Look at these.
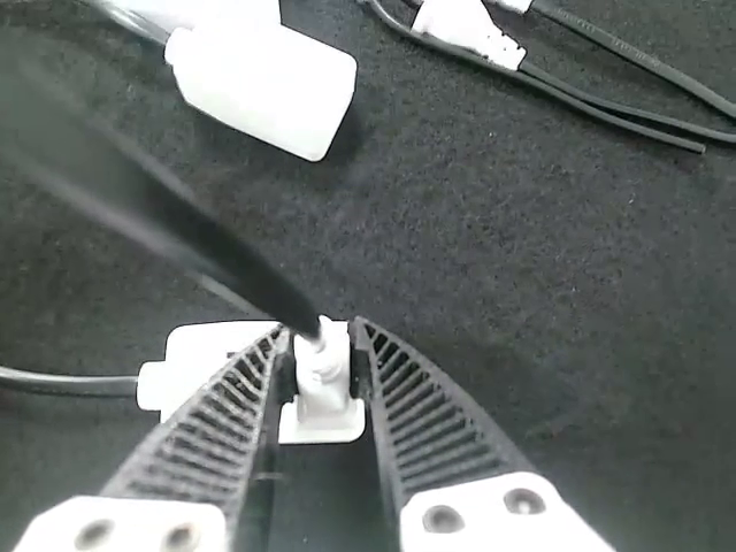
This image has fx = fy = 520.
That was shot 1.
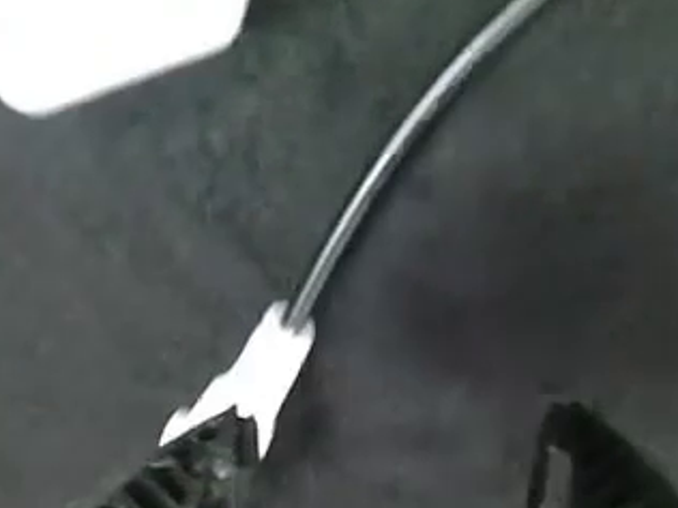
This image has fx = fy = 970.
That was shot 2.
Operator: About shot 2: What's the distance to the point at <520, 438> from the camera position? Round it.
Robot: The point at <520, 438> is at a depth of 16 centimetres.
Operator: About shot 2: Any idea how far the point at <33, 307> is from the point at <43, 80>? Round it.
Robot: Taking depth into account, the point at <33, 307> and the point at <43, 80> are 5 centimetres apart.
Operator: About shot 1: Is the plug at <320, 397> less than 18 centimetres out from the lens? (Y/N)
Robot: Y.
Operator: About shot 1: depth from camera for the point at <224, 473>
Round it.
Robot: Looking through the camera, the point at <224, 473> is about 8 centimetres away.
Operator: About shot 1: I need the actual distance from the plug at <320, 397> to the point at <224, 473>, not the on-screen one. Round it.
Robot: Going straight from the plug at <320, 397> to the point at <224, 473> covers 4 centimetres.
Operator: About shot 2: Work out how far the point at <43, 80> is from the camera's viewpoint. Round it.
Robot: Along the camera's viewing axis, the point at <43, 80> is 11 centimetres out.
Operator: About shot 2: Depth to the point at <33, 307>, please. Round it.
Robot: The depth at the point at <33, 307> is 15 centimetres.
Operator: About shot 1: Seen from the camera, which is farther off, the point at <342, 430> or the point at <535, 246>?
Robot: Of the point at <342, 430> and the point at <535, 246>, the one farther from the camera is the point at <535, 246>.
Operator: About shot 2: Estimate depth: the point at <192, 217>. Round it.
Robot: The depth at the point at <192, 217> is 14 centimetres.
